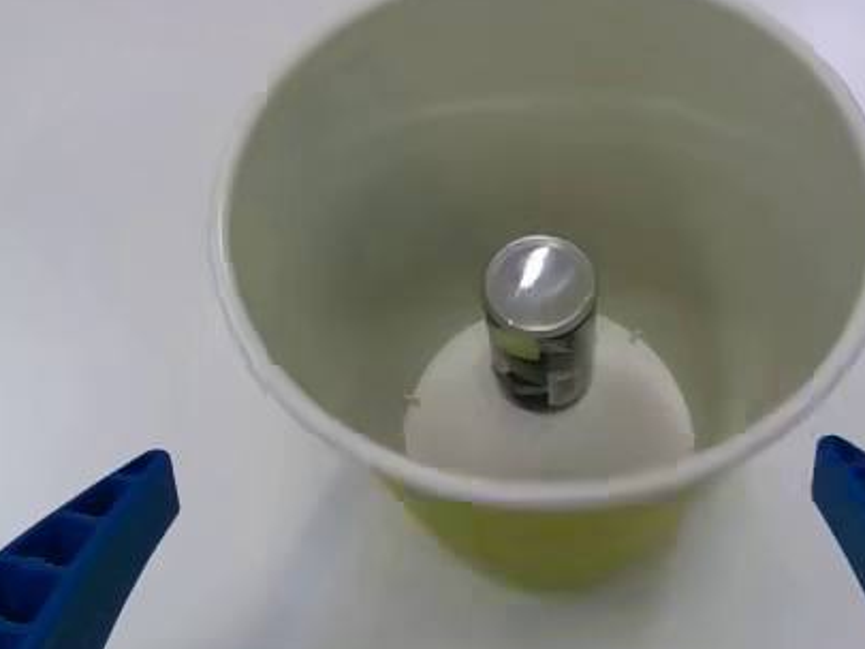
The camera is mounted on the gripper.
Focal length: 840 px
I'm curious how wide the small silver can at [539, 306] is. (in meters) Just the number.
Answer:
0.046
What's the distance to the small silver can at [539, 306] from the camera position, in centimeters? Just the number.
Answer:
35.5
